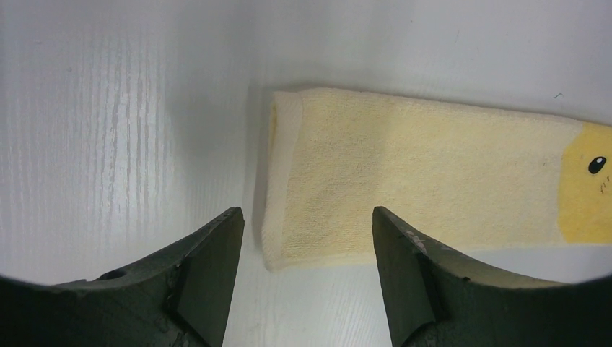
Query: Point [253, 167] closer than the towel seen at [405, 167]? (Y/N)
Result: Y
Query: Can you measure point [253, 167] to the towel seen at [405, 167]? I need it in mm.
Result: 111 mm
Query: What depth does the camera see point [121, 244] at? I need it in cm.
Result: 18 cm
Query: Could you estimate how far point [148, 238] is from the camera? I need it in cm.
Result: 18 cm
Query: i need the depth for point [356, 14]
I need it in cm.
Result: 18 cm
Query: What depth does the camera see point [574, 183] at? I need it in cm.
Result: 30 cm
